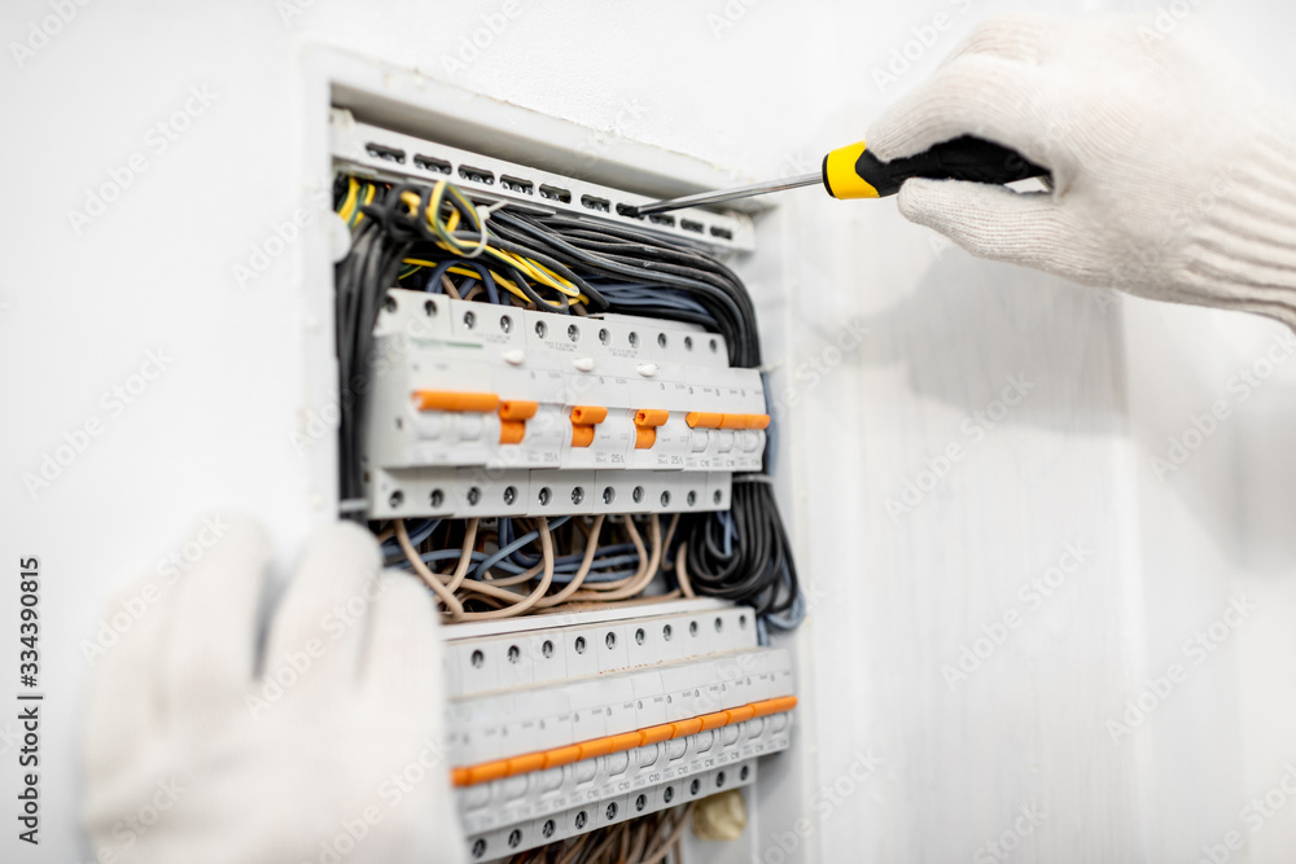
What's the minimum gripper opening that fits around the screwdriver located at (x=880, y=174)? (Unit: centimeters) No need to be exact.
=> about 3 centimeters
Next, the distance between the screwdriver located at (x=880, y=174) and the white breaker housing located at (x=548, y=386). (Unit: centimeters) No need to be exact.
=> about 20 centimeters
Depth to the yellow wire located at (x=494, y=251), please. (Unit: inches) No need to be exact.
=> about 18 inches
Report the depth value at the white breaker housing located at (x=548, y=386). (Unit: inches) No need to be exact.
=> about 17 inches
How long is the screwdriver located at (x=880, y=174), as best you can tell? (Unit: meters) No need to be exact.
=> about 0.20 meters
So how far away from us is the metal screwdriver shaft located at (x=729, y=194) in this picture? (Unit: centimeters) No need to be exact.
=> about 51 centimeters
